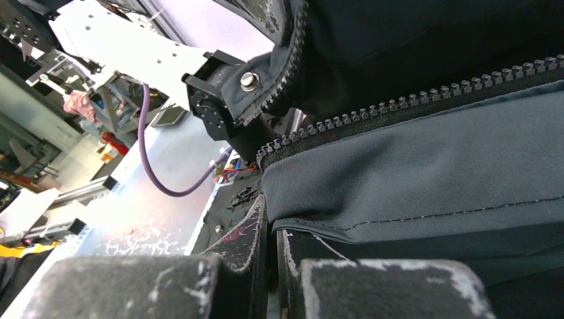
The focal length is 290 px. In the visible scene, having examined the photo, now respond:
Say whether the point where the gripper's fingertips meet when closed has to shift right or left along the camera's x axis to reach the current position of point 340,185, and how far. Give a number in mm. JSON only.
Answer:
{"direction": "right", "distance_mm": 26}

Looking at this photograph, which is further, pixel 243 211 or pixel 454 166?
pixel 243 211

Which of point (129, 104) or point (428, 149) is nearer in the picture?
point (428, 149)

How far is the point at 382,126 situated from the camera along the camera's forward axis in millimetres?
114

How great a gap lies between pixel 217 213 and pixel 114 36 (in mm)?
258

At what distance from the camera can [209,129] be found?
36.7cm

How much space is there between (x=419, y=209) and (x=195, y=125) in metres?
0.63

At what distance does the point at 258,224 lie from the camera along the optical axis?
0.326ft

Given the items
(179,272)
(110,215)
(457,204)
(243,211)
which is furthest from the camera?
(110,215)

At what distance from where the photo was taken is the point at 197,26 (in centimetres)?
64.9

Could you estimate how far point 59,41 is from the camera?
370 millimetres

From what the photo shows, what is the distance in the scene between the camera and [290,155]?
0.12m

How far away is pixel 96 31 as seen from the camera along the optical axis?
0.35m

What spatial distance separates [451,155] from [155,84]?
0.34m

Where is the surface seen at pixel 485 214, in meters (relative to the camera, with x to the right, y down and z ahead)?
(0.075, 0.020, 0.104)

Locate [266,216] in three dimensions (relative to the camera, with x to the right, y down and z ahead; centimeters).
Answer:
(-0.6, 2.1, 10.8)

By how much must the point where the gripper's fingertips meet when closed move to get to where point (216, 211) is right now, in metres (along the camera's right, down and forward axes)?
(-0.088, 0.049, 0.255)

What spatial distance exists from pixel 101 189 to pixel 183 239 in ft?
1.38

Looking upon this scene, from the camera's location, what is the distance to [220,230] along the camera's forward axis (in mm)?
369

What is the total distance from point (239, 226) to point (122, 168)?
77.7cm

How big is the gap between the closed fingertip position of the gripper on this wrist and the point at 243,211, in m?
0.23

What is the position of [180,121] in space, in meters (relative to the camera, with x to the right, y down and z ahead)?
(-0.266, -0.104, 0.751)

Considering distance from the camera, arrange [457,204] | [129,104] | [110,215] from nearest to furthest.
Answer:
[457,204], [110,215], [129,104]

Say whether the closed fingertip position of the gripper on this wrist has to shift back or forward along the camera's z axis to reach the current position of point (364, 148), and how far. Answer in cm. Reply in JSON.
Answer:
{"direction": "back", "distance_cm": 3.8}

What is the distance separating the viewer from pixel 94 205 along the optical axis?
688mm

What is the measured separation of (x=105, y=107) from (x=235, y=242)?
4030 mm

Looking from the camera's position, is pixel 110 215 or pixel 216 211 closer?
pixel 216 211
